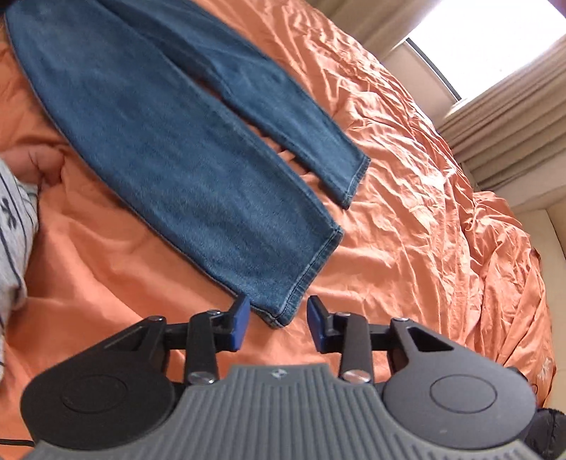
Q1. Which is at less depth: the spot at (294,207) or the spot at (74,345)?
A1. The spot at (74,345).

Q2. What is the distance between the camera and the spot at (181,212)?
A2. 23.3 cm.

Q3. the depth at the spot at (162,30)?
A3. 31.8 cm.

Q4. How far from the camera would you say the spot at (442,202) is?
A4. 62.4 cm.

Q5. In this picture, how far from the camera is the spot at (111,133)?
A5. 22.5 cm.

Q6. Distance of the spot at (181,212) relative to the spot at (111,133)?
A6. 12.6 cm.

